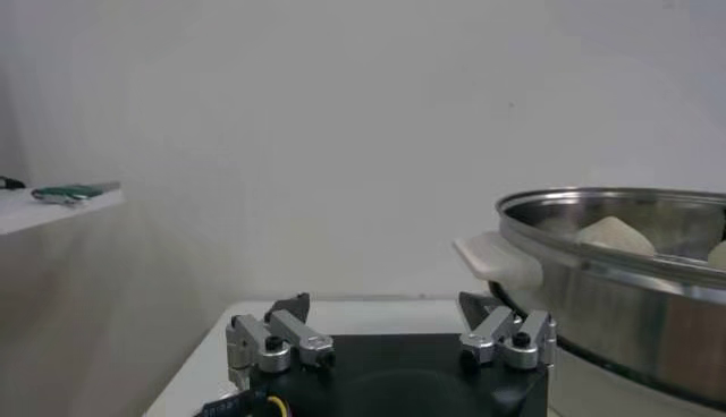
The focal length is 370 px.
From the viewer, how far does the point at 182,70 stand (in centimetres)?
57.3

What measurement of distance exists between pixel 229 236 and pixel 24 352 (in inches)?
18.24

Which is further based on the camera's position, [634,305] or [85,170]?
[85,170]

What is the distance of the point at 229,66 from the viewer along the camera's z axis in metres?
0.569

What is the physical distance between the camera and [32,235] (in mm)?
635

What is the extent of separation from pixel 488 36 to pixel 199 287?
62.4cm

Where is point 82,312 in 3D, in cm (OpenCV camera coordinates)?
(-51.5, 18.1, 66.7)

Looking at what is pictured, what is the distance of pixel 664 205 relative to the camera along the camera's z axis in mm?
389

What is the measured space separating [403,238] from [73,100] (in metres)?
0.576

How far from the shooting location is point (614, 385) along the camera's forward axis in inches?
8.48

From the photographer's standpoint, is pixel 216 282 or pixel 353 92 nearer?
pixel 353 92

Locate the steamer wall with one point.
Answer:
[635,306]

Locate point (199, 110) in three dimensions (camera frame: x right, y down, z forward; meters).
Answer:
(-0.265, -0.160, 0.586)

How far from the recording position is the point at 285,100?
57.8 cm

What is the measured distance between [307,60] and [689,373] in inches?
21.63

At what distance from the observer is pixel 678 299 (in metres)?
0.186

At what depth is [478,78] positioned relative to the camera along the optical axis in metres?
0.561

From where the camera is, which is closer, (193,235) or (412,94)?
(412,94)
